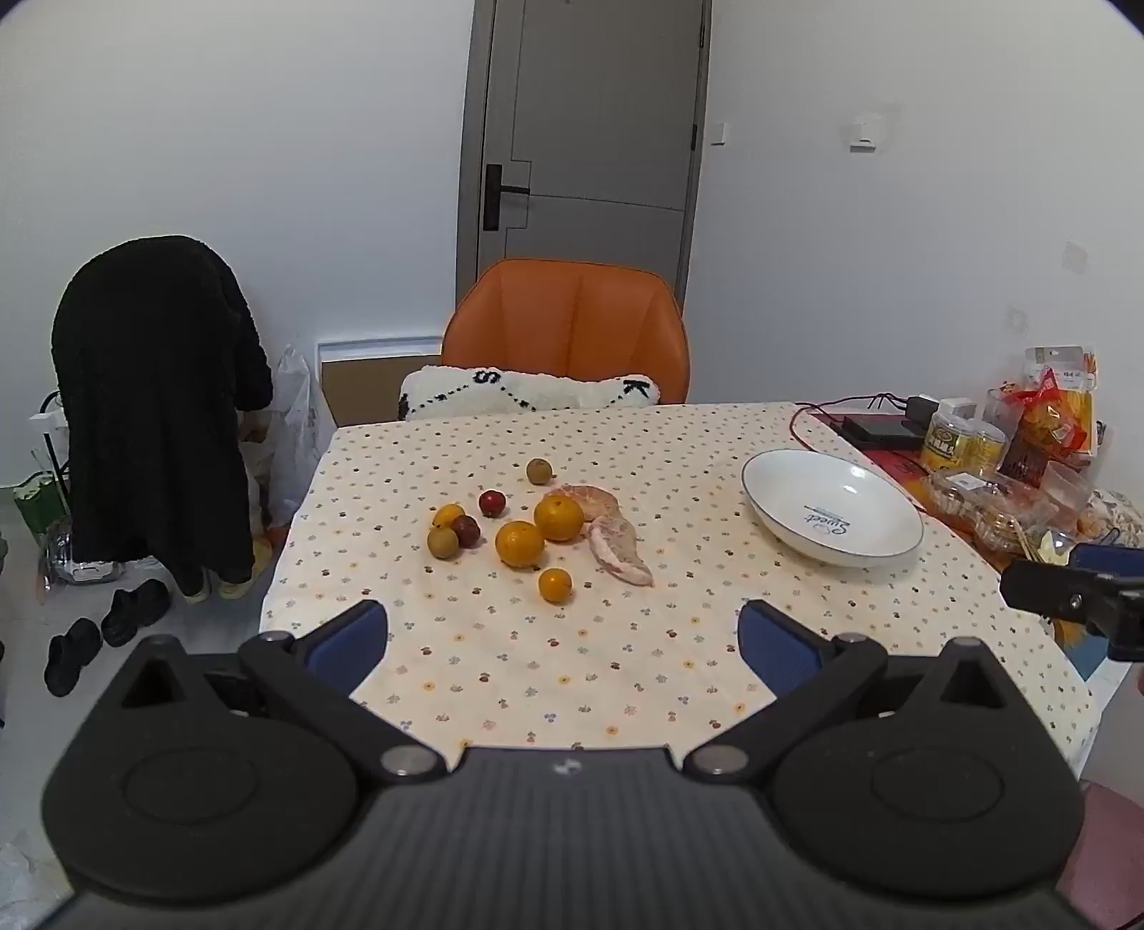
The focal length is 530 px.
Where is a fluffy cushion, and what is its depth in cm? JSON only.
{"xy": [438, 388], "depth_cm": 93.5}
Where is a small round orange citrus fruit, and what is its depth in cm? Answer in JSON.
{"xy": [554, 582], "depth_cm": 39.3}
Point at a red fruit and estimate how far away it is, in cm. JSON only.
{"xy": [490, 501], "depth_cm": 48.5}
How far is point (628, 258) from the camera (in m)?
1.85
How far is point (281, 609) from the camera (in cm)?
35.4
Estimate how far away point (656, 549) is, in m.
0.47
